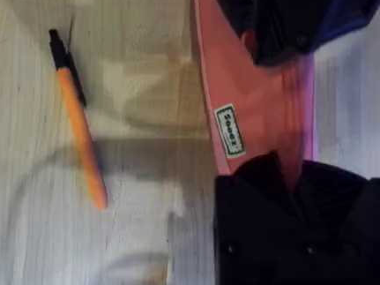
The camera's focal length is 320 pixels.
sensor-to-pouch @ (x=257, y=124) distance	19.4 cm
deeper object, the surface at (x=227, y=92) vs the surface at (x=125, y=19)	the surface at (x=125, y=19)
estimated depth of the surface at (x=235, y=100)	21.7 cm
